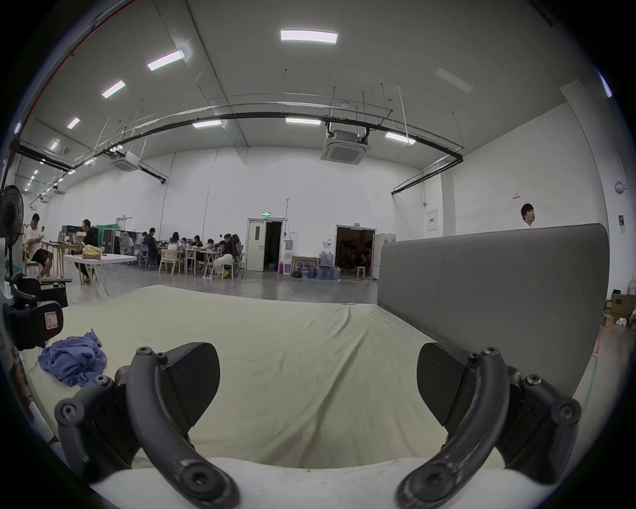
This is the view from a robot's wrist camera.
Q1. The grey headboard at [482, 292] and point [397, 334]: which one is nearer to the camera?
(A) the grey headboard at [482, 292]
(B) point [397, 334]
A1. (A)

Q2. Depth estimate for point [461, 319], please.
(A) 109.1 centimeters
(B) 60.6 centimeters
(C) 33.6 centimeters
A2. (B)

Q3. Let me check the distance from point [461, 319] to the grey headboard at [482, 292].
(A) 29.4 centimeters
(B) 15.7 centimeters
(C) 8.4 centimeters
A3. (B)

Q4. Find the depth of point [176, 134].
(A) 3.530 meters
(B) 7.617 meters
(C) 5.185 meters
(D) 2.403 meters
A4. (C)

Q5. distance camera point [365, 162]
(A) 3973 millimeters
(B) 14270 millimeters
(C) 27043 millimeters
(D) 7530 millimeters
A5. (D)

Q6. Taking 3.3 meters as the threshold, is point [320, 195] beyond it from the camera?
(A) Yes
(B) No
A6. (A)

